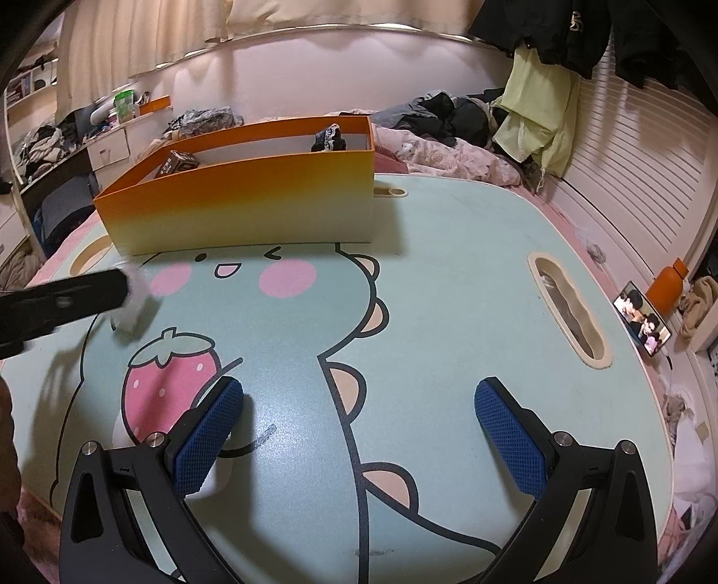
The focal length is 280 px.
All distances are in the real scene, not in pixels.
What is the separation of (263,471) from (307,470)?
0.059 ft

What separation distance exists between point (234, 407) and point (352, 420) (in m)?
0.050

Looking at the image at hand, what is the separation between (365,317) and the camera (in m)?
0.149

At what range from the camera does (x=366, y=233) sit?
0.190 meters

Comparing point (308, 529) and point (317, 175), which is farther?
point (317, 175)

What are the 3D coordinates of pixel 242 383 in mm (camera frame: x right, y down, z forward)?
(-54, 39, 119)

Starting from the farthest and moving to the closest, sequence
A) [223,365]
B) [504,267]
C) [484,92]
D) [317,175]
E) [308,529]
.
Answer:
1. [484,92]
2. [504,267]
3. [317,175]
4. [223,365]
5. [308,529]

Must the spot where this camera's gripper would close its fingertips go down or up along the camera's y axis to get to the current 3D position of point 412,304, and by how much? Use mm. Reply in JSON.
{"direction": "up", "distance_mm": 35}

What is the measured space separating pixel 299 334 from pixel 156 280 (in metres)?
0.134

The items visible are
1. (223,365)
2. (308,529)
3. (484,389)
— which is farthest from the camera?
(223,365)

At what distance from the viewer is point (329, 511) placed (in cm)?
8.1

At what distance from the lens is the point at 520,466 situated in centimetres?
6.5

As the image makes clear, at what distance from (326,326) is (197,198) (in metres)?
0.129

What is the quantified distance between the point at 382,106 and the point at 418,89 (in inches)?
8.03

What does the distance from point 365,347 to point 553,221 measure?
34.00 inches

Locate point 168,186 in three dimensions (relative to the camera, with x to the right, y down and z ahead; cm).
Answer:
(-13.3, -8.1, 14.8)

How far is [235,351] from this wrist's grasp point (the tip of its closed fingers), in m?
0.065

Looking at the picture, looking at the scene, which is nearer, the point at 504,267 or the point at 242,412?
the point at 242,412

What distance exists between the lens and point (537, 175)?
778mm

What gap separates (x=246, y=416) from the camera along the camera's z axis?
0.108 metres

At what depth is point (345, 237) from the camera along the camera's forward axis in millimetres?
193

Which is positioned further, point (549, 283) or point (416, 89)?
point (416, 89)

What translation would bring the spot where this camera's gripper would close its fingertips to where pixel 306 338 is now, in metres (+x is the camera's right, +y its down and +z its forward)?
(-0.027, -0.018, 0.009)

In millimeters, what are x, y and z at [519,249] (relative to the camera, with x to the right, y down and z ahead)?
(134, -42, 195)

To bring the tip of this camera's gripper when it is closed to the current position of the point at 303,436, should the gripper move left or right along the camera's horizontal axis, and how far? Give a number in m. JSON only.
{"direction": "left", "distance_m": 0.023}

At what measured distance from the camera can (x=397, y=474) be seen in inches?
3.63

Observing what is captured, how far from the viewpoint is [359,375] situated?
124 millimetres
